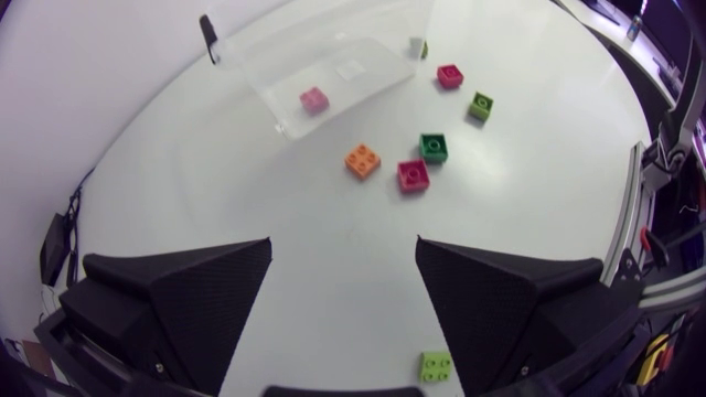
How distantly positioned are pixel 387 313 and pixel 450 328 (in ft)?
0.629

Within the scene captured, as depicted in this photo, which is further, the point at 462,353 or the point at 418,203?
the point at 418,203

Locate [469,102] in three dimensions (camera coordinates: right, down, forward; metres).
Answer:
(0.193, -0.119, 0.333)

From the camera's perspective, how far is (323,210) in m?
0.298

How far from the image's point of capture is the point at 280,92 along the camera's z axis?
0.827 feet

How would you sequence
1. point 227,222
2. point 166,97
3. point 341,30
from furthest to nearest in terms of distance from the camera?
1. point 166,97
2. point 227,222
3. point 341,30

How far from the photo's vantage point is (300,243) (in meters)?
0.285

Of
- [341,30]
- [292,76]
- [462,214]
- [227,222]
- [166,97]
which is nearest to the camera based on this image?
[341,30]

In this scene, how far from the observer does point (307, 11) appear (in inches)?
13.03

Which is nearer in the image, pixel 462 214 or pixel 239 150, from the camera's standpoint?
pixel 462 214

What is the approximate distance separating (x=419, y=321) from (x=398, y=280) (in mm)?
53

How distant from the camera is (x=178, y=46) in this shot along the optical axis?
446mm

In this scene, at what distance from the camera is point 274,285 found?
0.268 m

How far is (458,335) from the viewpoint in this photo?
65 millimetres

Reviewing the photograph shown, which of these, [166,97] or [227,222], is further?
[166,97]

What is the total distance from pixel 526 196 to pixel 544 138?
0.115 meters

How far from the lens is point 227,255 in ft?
0.233

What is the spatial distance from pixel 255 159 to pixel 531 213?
0.386 m

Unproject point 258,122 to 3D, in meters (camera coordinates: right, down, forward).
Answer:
(-0.132, -0.089, 0.371)

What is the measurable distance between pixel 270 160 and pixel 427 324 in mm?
288

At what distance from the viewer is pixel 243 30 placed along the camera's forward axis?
0.980 ft

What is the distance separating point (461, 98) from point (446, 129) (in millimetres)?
70

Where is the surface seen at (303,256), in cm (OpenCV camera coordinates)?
(-4.5, 8.9, 27.8)
